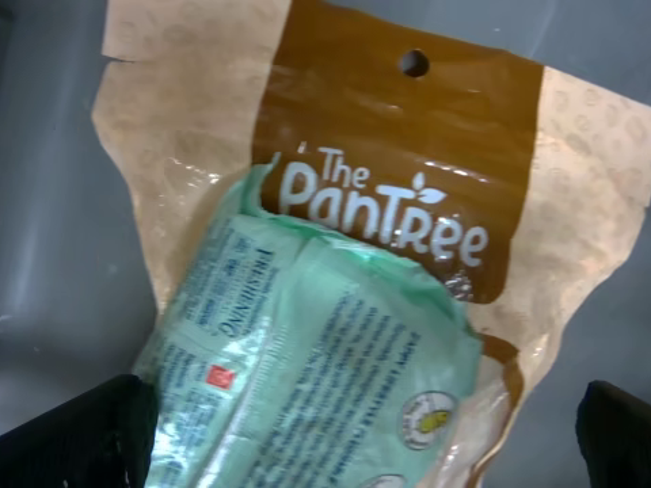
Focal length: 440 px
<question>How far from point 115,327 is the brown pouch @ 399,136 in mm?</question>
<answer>109</answer>
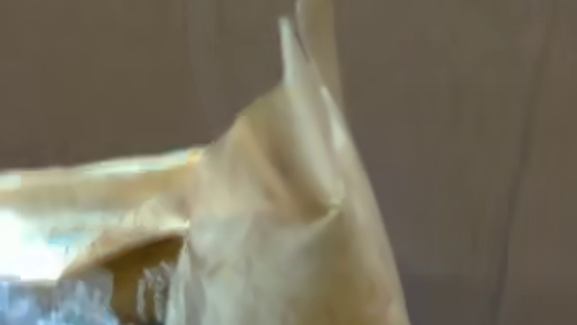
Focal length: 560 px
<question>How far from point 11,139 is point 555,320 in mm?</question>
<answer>293</answer>
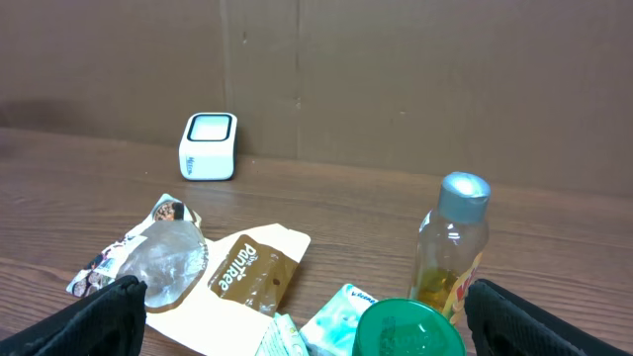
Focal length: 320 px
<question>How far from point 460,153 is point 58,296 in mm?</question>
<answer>608</answer>
